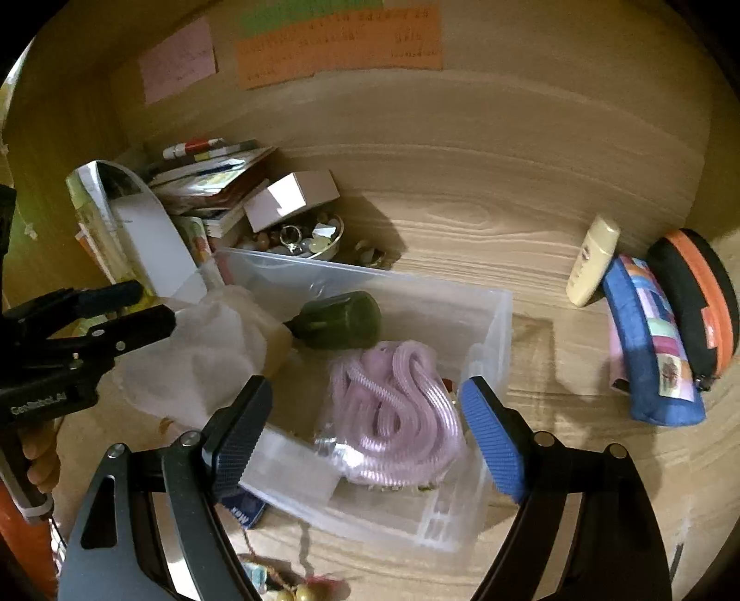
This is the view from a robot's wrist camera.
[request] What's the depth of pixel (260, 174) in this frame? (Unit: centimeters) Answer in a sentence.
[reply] In camera coordinates, pixel (260, 174) has a depth of 27.8 cm.
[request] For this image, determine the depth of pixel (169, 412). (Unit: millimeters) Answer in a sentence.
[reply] From the viewpoint of this photo, pixel (169, 412) is 128 mm away.
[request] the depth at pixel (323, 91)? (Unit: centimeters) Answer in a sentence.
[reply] Looking through the camera, pixel (323, 91) is about 21.6 cm away.
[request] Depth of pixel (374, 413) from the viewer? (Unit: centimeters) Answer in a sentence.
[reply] The depth of pixel (374, 413) is 15.9 cm.
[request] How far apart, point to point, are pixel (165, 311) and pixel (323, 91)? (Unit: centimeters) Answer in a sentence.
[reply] Pixel (323, 91) lies at a distance from pixel (165, 311) of about 23.8 cm.
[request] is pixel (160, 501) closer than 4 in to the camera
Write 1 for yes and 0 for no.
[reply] 0
